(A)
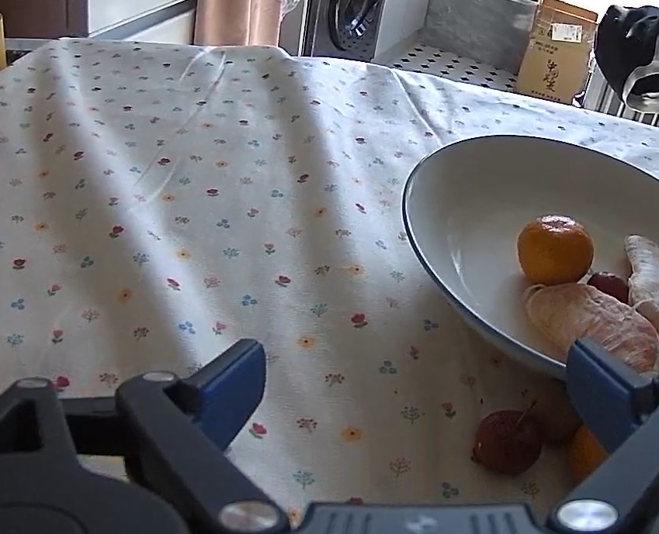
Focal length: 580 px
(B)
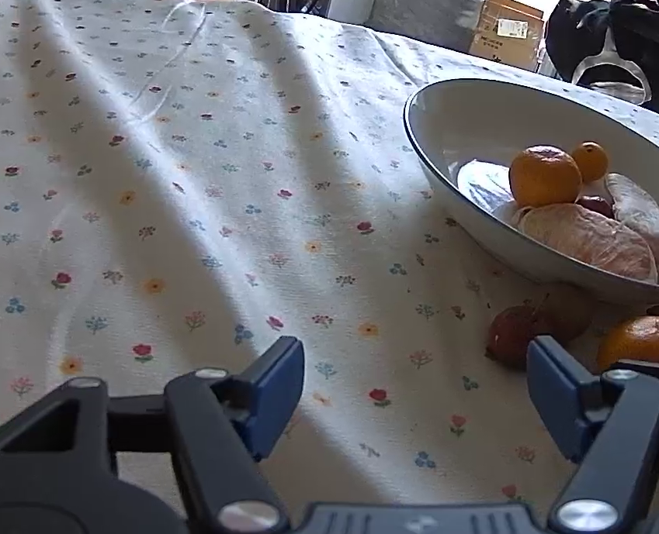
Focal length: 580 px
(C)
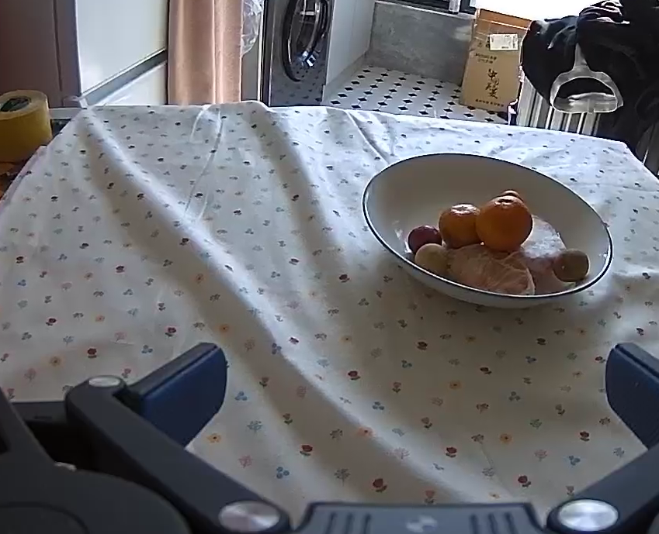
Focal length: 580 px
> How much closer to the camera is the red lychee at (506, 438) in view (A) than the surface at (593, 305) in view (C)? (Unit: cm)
22 cm.
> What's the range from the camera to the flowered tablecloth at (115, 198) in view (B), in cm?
24 cm.
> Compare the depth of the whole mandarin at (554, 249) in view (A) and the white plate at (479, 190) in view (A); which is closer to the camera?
The whole mandarin.
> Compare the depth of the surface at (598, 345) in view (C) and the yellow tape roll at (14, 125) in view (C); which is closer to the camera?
The surface at (598, 345) in view (C).
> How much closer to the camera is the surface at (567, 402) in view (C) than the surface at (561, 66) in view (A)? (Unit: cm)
184 cm.
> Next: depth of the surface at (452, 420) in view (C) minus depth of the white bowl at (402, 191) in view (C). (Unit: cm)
-16 cm.
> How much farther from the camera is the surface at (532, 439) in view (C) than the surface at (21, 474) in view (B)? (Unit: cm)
26 cm.
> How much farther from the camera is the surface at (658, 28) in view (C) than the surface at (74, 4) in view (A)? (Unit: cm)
30 cm.
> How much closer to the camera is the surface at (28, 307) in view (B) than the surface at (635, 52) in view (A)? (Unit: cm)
85 cm.
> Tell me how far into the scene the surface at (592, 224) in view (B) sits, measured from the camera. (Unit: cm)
26 cm.
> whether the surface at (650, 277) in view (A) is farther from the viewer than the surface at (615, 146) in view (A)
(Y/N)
N.
